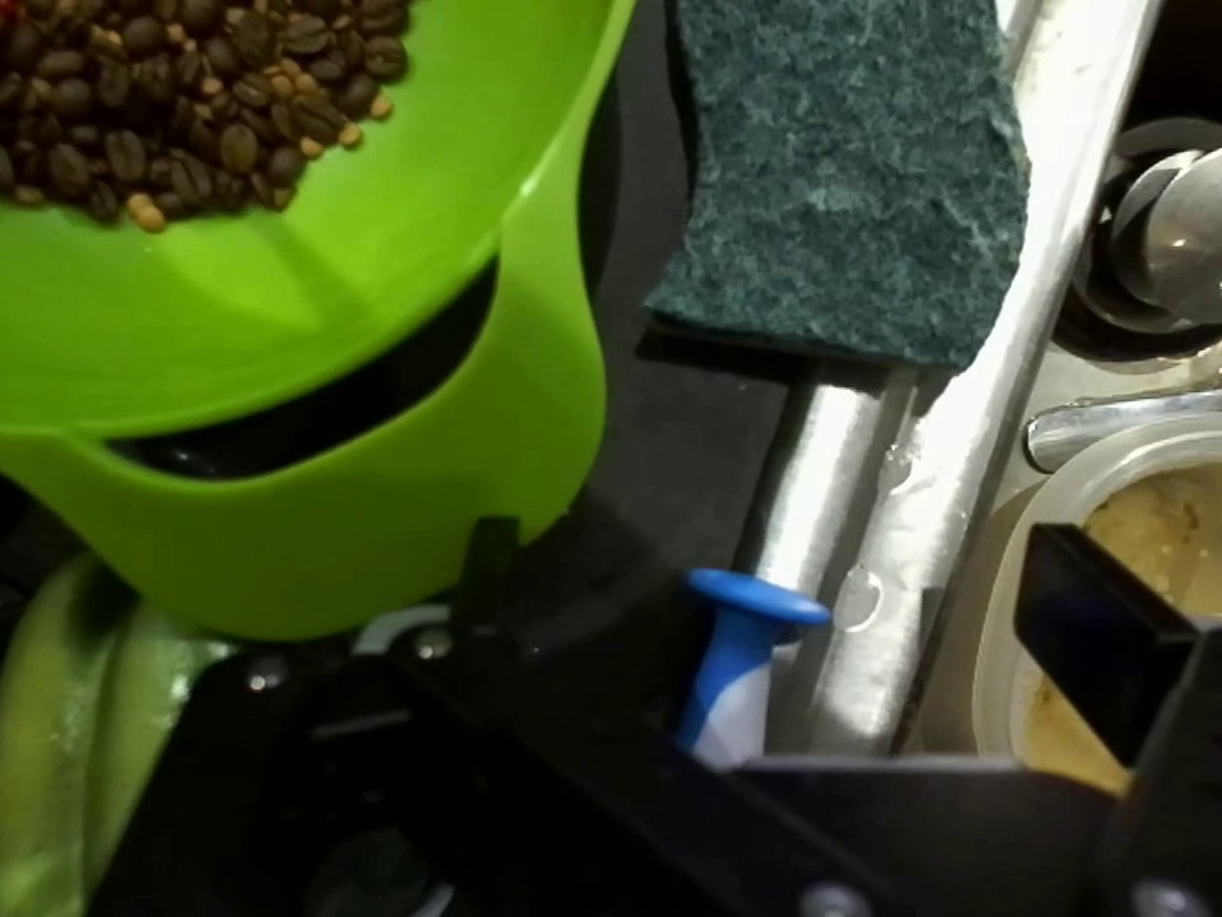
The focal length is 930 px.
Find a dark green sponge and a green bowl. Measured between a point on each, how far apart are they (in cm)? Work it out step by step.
Dark green sponge: at (858, 199), depth ≈ 18.5 cm
Green bowl: at (60, 303), depth ≈ 19.1 cm
Difference in the image plane ≈ 16.3 cm
Depth difference = 19.1 - 18.5 = 0.6 cm
Distance = √(difference in the image plane² + depth difference²) = √(16.3² + 0.6²) = 16.3 cm
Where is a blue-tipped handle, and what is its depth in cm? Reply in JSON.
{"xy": [756, 606], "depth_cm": 18.1}
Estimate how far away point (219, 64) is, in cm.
20.5
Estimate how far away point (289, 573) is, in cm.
15.3
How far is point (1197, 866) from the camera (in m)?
0.073
